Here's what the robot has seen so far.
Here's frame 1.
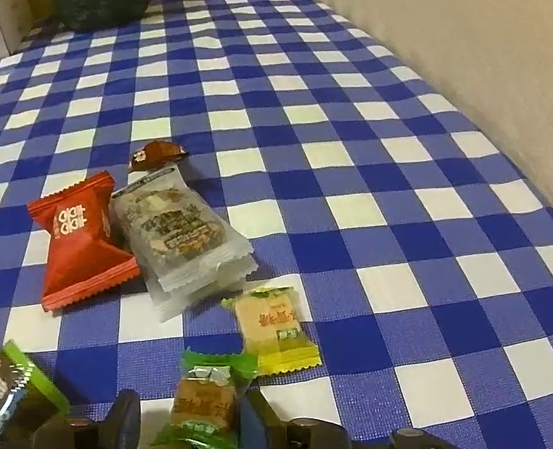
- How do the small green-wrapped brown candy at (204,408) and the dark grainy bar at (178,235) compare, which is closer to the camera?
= small green-wrapped brown candy
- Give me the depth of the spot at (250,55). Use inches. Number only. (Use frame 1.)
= 17.1
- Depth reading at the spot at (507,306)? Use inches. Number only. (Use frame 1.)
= 8.3
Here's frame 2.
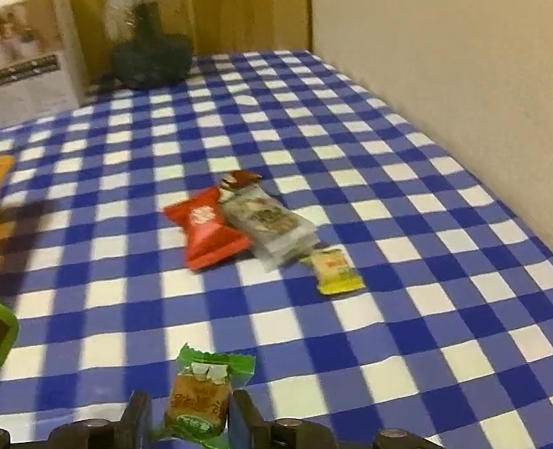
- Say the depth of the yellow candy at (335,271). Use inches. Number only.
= 12.8
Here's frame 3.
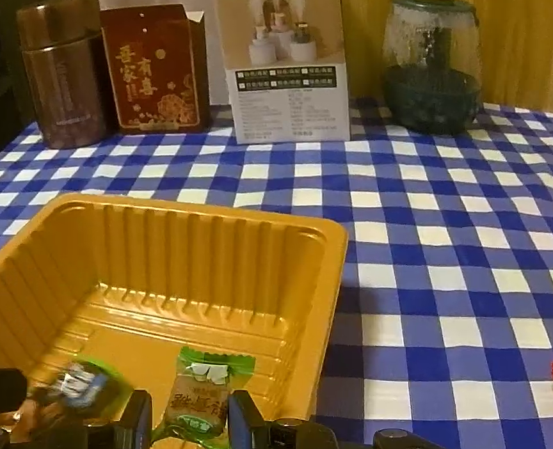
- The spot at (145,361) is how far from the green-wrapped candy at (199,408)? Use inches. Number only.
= 6.6
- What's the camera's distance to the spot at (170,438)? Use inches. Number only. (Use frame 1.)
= 6.1
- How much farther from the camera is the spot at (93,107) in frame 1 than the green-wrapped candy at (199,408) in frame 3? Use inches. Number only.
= 8.8
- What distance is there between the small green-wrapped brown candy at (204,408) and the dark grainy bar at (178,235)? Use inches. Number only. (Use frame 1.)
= 3.5
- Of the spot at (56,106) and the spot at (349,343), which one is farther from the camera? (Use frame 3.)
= spot at (56,106)
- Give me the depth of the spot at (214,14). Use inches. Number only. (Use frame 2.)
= 29.8
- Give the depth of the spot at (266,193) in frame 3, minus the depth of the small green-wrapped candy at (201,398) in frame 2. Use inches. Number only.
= 12.7
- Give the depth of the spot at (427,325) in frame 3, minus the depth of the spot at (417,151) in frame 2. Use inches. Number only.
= -7.5
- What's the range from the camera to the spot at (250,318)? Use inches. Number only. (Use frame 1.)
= 7.4
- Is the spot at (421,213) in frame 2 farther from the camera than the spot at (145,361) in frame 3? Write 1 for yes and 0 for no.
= 1
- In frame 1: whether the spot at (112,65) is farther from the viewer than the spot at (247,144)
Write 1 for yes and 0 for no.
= 1
